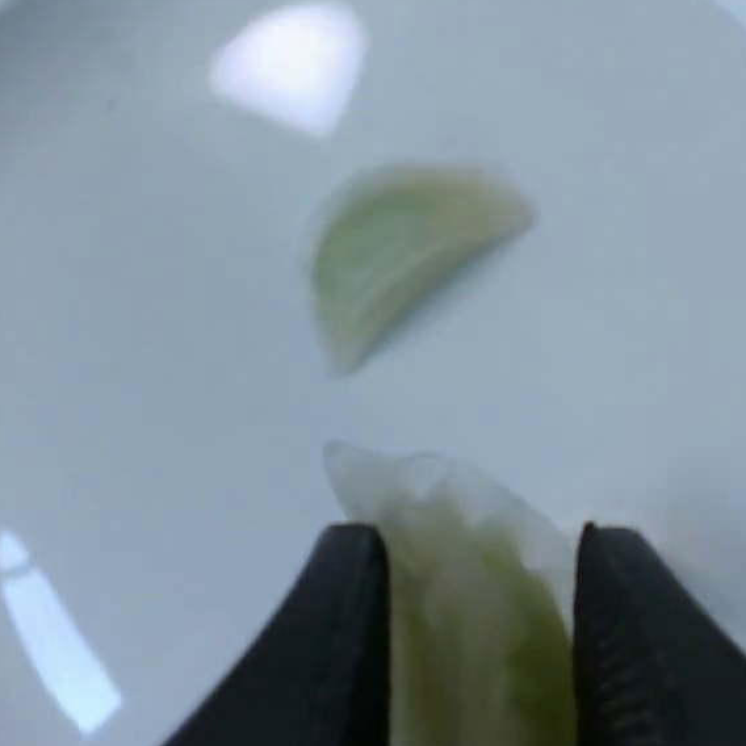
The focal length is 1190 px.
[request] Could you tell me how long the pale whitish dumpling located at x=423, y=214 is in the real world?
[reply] about 3.9 cm
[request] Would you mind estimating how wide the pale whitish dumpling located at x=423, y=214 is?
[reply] about 2.4 cm
